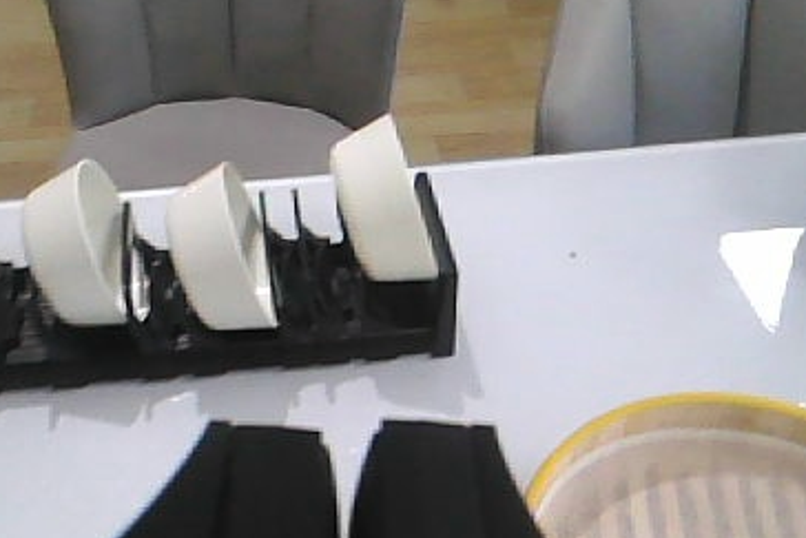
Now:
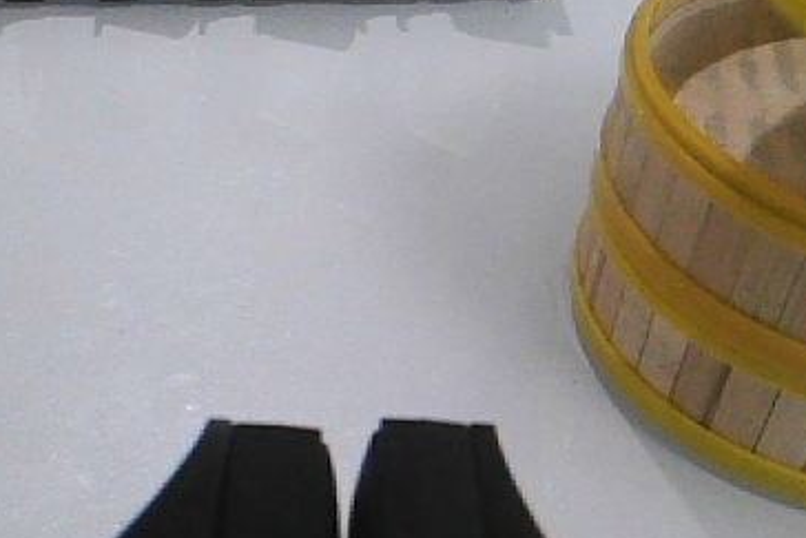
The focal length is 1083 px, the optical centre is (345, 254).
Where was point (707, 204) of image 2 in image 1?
out of view
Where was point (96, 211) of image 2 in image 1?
out of view
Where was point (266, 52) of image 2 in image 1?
hidden
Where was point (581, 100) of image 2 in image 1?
hidden
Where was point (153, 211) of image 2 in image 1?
out of view
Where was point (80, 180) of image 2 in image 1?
out of view
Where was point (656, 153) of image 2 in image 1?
out of view
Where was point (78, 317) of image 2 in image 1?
out of view
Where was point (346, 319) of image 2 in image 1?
out of view
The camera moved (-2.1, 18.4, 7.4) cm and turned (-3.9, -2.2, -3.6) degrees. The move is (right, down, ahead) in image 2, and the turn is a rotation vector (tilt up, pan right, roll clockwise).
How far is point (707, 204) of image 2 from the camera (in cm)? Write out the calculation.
Same point in image 1: out of view, so can't triangulate
Estimated depth ≈ 37.0 cm
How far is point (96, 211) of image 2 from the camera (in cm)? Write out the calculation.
Same point in image 1: out of view, so can't triangulate
Estimated depth ≈ 52.9 cm
